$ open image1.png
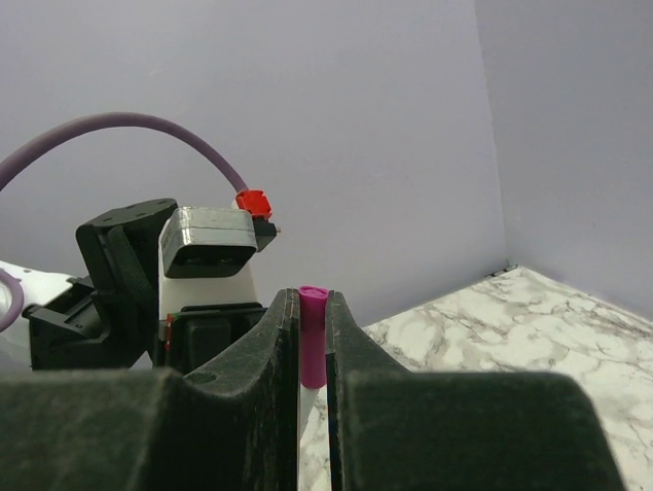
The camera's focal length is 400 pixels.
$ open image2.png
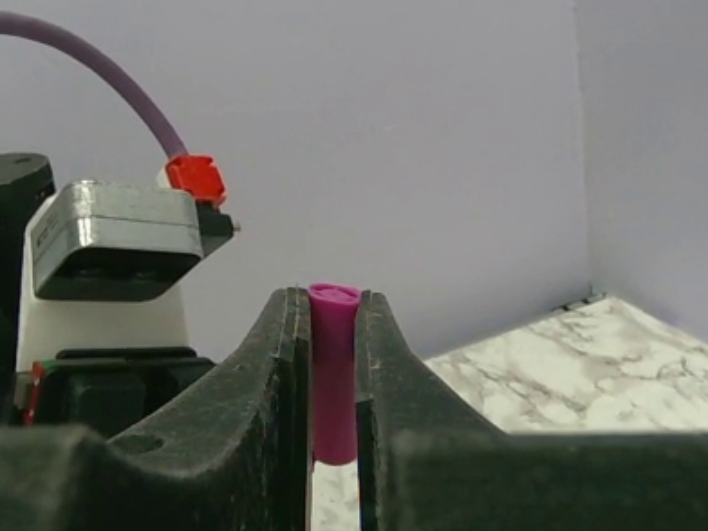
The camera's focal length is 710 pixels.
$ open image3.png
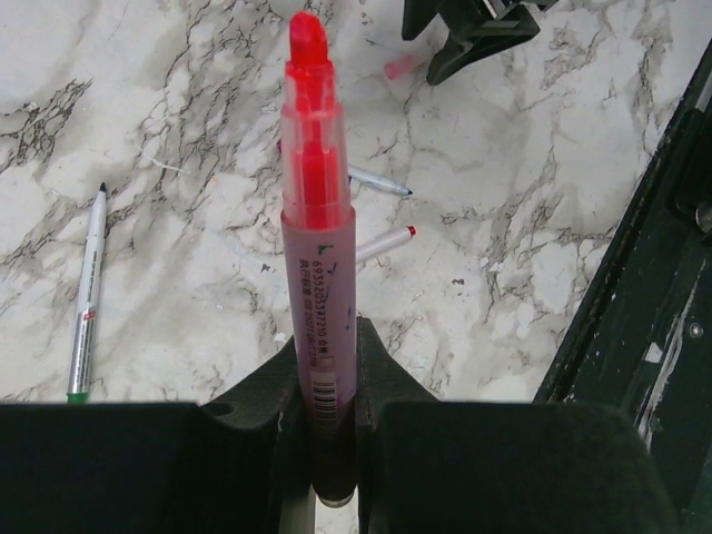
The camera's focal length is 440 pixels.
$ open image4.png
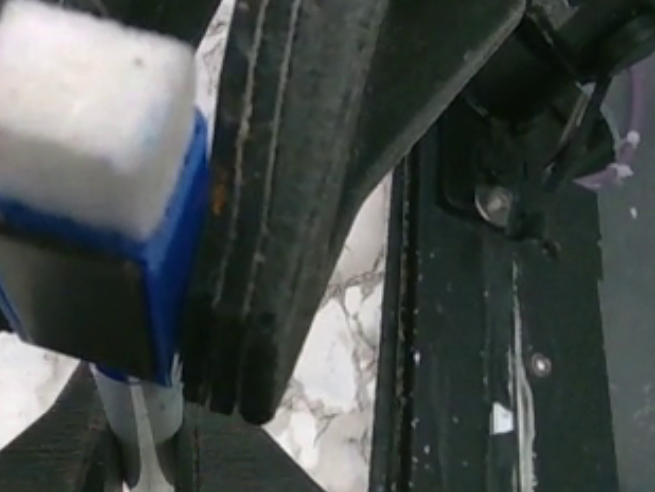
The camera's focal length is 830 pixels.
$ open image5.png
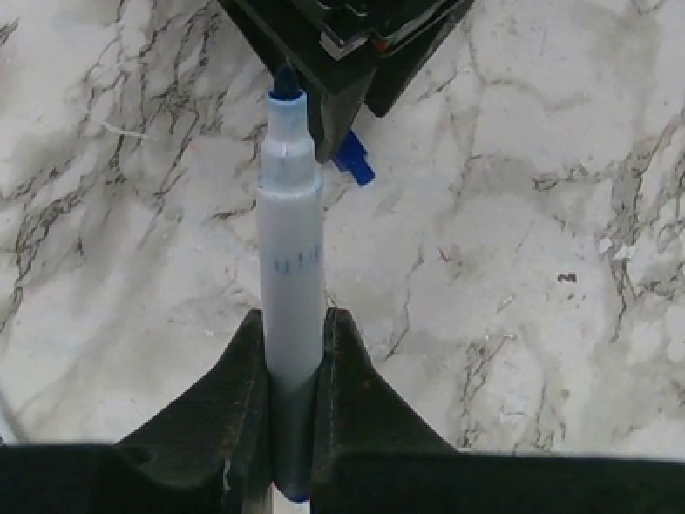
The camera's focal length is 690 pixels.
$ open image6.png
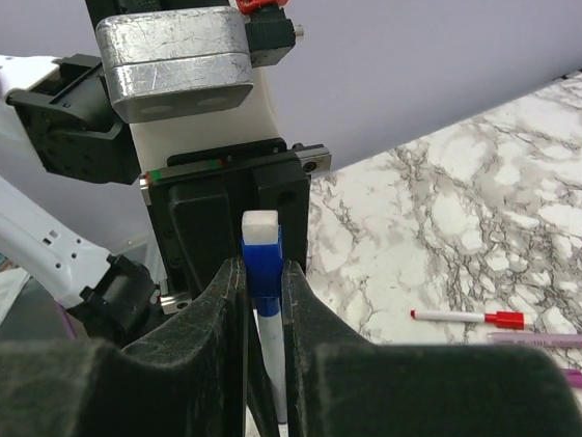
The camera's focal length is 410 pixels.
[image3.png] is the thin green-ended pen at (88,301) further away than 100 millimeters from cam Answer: yes
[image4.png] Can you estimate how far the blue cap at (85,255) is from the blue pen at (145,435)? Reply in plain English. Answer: Looks like 54 millimeters.
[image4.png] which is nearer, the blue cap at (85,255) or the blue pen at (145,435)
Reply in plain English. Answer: The nearer one is the blue cap.
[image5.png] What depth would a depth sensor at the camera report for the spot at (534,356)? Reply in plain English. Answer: Estimated at 310 millimeters.
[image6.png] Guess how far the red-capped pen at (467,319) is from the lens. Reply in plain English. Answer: 413 millimeters.
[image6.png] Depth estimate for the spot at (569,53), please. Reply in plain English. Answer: 698 millimeters.
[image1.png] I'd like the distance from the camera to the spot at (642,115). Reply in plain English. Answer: The depth is 504 millimeters.
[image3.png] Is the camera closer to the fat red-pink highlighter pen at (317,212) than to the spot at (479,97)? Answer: yes
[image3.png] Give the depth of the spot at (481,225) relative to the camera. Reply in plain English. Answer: 328 millimeters, roughly.
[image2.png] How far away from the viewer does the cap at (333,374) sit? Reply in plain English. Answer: That's 144 millimeters.
